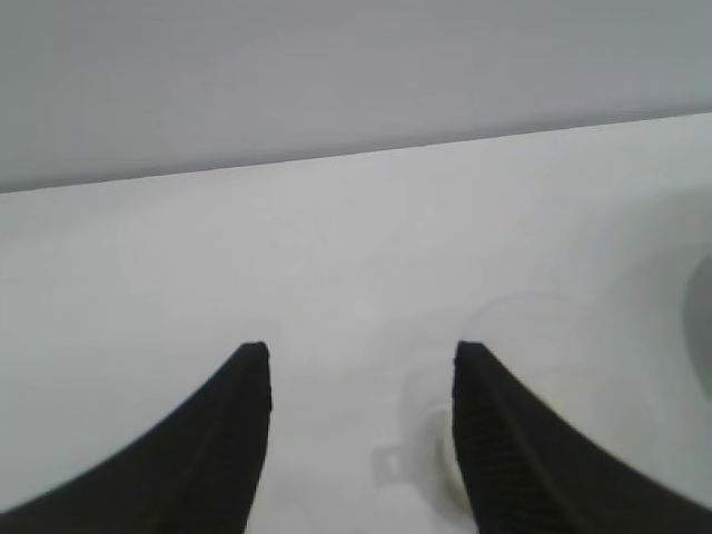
[request] Find the real distance, not the image one, between pixel x=486, y=394 and pixel x=193, y=235.
Options: 6.8 inches | 3.8 inches | 12.1 inches | 21.5 inches
[reply] 12.1 inches
[request] What's the z-distance of pixel x=486, y=394 from the camera?
Options: 3.8 inches | 2.1 inches | 6.8 inches
[reply] 3.8 inches
[request] Determine whether pixel x=543, y=446 is positioned farther from the camera than pixel x=2, y=343.
Options: No | Yes
[reply] No
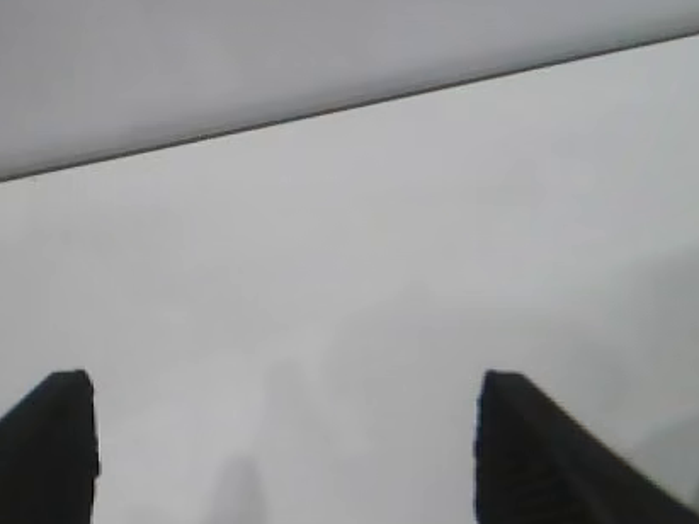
[request] Find the real distance, not the image one, between pixel x=429, y=17 and pixel x=80, y=388.
Options: 4.5 inches | 9.2 inches
[reply] 9.2 inches
[request] What's the z-distance of pixel x=252, y=92 from the camera?
Options: 5.6 inches | 2.6 inches | 12.3 inches
[reply] 12.3 inches
